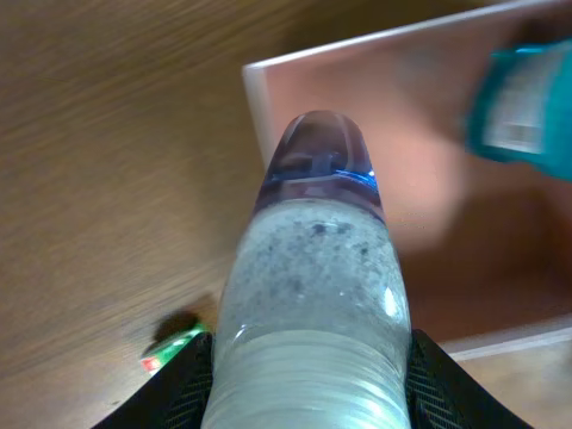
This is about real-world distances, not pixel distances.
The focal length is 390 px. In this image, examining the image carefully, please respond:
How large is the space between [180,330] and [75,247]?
11.1cm

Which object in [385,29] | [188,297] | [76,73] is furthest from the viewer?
[188,297]

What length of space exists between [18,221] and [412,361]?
1.141 feet

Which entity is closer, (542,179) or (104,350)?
(542,179)

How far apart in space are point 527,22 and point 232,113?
0.722 feet

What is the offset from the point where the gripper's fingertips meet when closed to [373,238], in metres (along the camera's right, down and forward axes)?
(0.016, -0.028, 0.003)

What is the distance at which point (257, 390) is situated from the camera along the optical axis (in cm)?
7.2

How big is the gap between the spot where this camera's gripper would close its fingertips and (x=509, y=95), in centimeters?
20.9

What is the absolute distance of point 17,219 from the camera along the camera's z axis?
32.7 cm

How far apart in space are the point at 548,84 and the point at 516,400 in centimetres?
29.8

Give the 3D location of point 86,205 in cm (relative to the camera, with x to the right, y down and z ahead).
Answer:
(-15.8, -0.7, 31.9)

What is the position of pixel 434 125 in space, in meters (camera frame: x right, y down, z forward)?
(0.111, -0.067, 0.282)

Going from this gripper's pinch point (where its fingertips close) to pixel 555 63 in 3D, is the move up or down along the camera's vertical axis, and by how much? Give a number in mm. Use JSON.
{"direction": "up", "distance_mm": 111}

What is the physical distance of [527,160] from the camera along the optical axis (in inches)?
7.95

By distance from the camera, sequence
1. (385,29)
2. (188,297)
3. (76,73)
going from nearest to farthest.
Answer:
(385,29) < (76,73) < (188,297)

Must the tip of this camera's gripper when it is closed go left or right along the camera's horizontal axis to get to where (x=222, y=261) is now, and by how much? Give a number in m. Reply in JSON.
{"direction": "left", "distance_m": 0.058}

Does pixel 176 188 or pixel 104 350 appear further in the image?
pixel 104 350

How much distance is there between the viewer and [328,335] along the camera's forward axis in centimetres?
7.7

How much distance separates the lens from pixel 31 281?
341 mm

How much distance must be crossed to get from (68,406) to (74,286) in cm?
12.6

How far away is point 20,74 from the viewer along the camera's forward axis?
0.972 ft

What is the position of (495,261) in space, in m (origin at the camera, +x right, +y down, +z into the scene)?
(0.172, 0.039, 0.305)

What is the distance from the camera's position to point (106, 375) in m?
0.36

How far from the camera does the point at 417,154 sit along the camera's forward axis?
28.9 centimetres

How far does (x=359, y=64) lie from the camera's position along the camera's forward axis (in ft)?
0.90

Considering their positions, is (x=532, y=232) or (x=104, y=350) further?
(x=104, y=350)

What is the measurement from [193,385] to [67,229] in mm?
298
